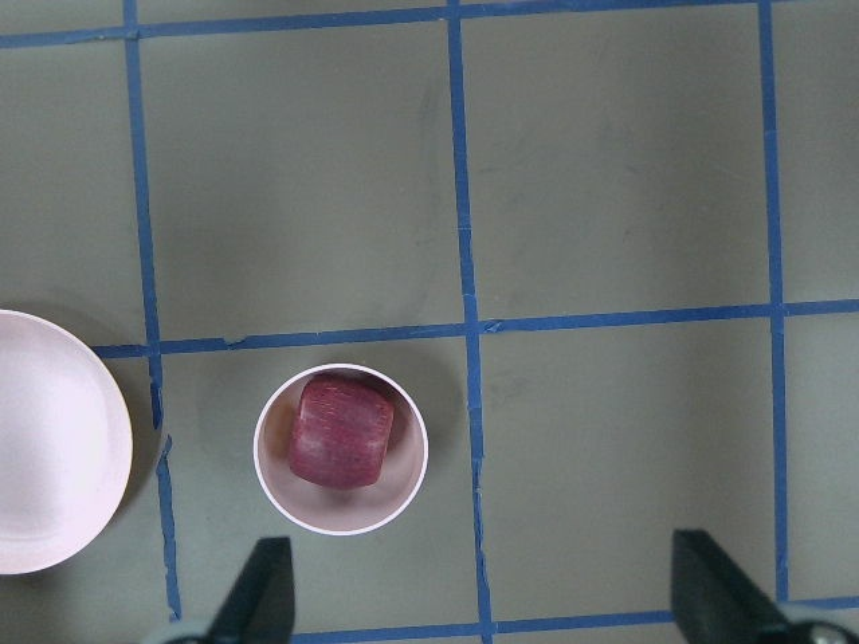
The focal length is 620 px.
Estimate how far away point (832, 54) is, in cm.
46.9
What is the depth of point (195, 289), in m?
0.477
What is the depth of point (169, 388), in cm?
48.2
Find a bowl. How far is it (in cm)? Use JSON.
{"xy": [326, 510], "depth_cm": 45.3}
